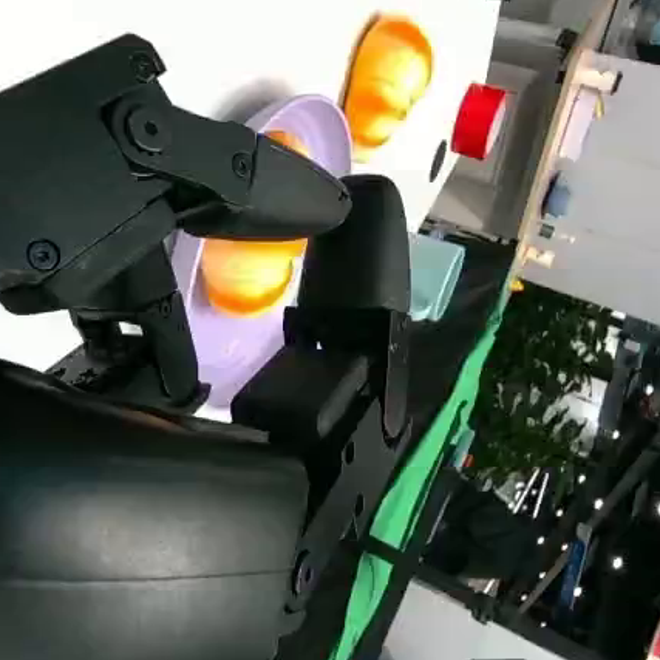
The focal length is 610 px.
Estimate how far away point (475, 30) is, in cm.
71.3
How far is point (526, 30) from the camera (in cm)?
213.8
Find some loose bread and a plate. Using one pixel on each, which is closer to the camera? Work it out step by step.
Loose bread: pixel (384, 67), depth ≈ 41.9 cm
Plate: pixel (305, 121), depth ≈ 36.1 cm
Compare the depths: 36.1 < 41.9
Closer: plate
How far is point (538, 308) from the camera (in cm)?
385.3
